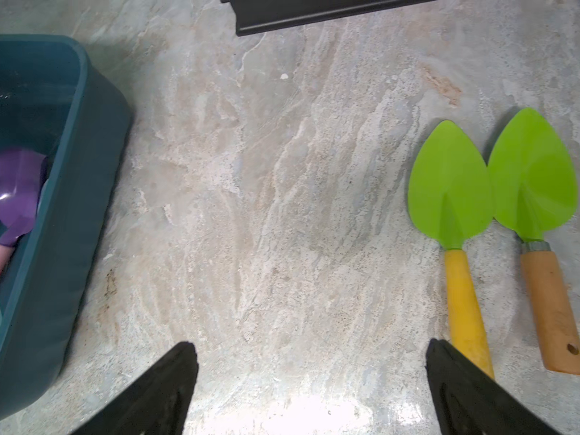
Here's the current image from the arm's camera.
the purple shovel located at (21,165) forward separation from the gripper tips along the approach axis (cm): 19.1
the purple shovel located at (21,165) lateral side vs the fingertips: left
